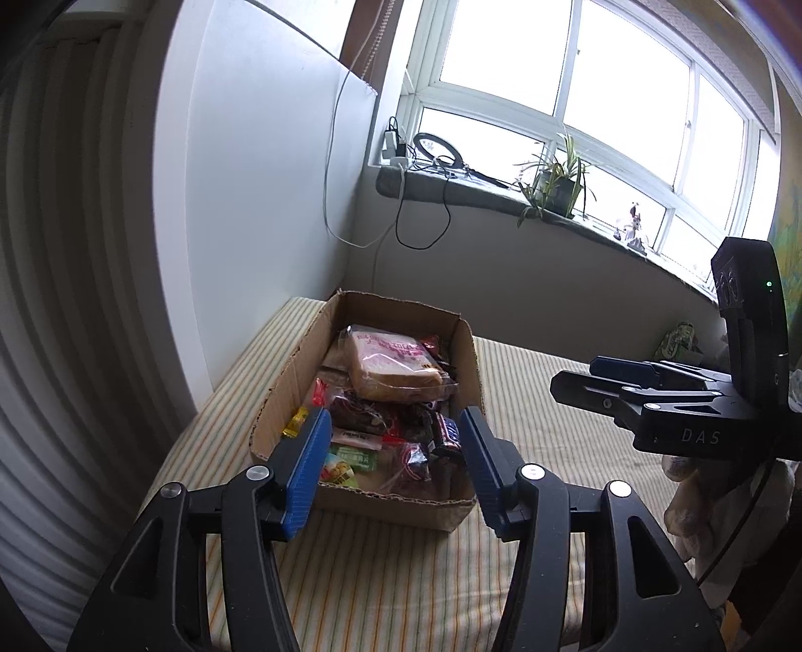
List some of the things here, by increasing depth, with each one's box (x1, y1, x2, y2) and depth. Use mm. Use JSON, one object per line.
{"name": "clear plastic snack package", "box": [377, 442, 438, 501], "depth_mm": 211}
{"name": "green snack package", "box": [320, 452, 358, 488], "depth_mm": 215}
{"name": "dark snack package", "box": [399, 444, 431, 481], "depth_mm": 223}
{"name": "dark snack package", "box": [428, 413, 462, 458], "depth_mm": 231}
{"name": "green snack package", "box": [329, 444, 377, 472], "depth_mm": 247}
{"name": "yellow snack package", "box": [282, 406, 309, 437], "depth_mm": 254}
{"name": "dark snack package", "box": [326, 387, 393, 435], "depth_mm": 270}
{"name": "clear plastic snack package", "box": [340, 325, 457, 403], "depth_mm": 282}
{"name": "dark snack package", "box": [389, 404, 433, 445], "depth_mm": 292}
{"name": "cardboard box", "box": [250, 291, 483, 532], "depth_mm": 395}
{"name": "potted green plant", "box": [516, 133, 589, 227], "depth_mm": 669}
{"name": "small white figurine", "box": [614, 203, 648, 255], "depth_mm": 790}

